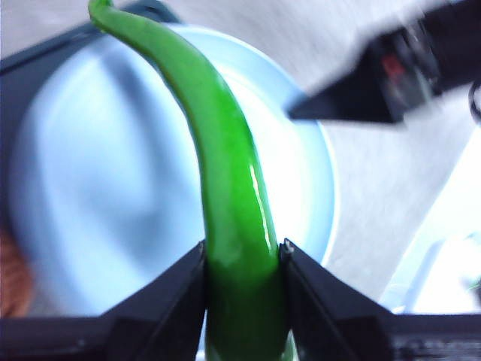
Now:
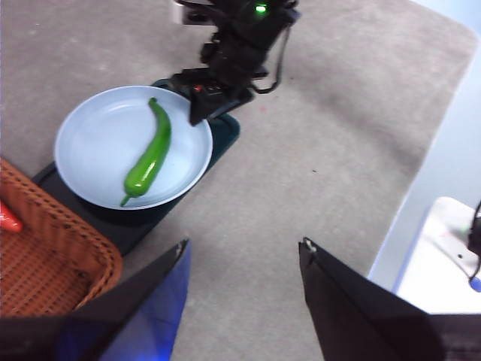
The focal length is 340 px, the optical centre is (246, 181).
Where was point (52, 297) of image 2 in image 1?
out of view
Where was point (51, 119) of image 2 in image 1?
out of view
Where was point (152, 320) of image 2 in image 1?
on the gripper
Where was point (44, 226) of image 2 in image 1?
out of view
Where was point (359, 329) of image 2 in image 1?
on the gripper
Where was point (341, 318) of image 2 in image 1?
on the gripper
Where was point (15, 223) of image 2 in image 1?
out of view
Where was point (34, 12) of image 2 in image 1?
out of view
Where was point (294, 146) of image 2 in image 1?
hidden
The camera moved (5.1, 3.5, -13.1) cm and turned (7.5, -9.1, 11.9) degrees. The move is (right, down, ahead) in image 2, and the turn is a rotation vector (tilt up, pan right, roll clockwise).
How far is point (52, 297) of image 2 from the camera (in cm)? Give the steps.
Match in image 1: out of view, so can't triangulate
Estimated depth: about 36.3 cm
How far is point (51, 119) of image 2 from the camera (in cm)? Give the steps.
Match in image 1: out of view, so can't triangulate
Estimated depth: about 49.4 cm
